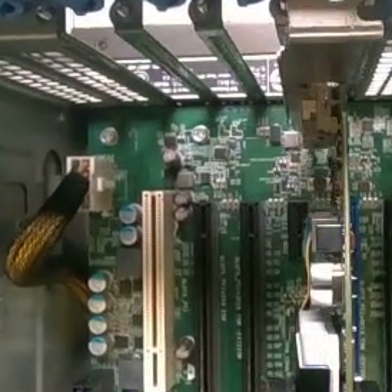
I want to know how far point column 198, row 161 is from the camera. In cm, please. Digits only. 25.2
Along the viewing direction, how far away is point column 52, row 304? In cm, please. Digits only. 24.7
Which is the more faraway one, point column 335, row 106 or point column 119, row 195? point column 119, row 195
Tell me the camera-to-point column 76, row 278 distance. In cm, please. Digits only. 25.6
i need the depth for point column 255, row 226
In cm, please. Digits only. 23.6
